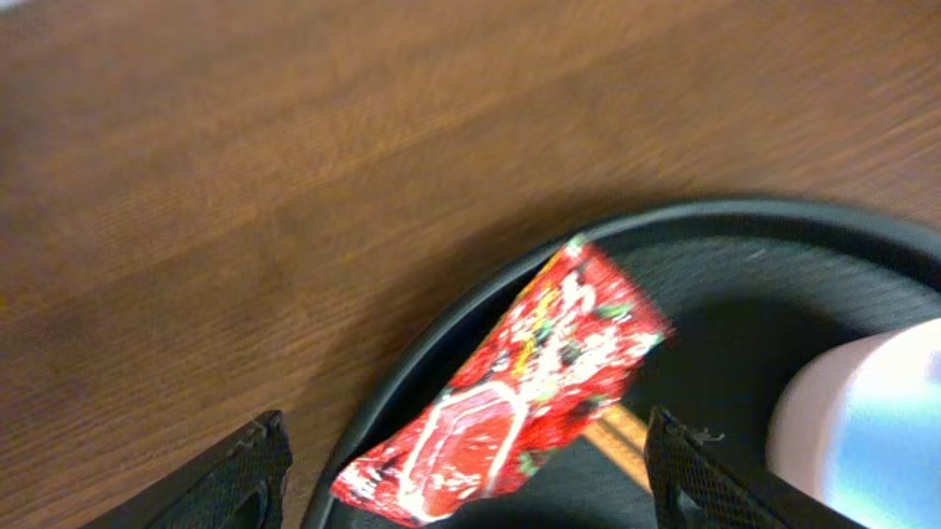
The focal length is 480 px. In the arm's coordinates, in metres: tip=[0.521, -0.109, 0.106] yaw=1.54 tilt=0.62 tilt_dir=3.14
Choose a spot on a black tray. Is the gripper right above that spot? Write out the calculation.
Black tray: at (780, 278)
Going straight down, the gripper lands at: (472, 392)
Error right in the picture ~ 0.135 m
Error up in the picture ~ 0.046 m
Picture right, in the arm's axes = (cos(yaw), sin(yaw)) = (cos(1.54), sin(1.54)) = (0.031, 1.000)
Picture up, in the arm's axes = (-sin(yaw), cos(yaw)) = (-1.000, 0.031)
Move = error right * picture right + error up * picture up = 0.135 * (0.031, 1.000) + 0.046 * (-1.000, 0.031) = (-0.042, 0.136) m
New position = tip + move = (0.521, -0.109) + (-0.042, 0.136) = (0.479, 0.027) m
Length of the move = sqrt((-0.042)**2 + 0.136**2) = 0.142 m
Lined up (within 0.02 m)? 0.142 >= 0.02, so no
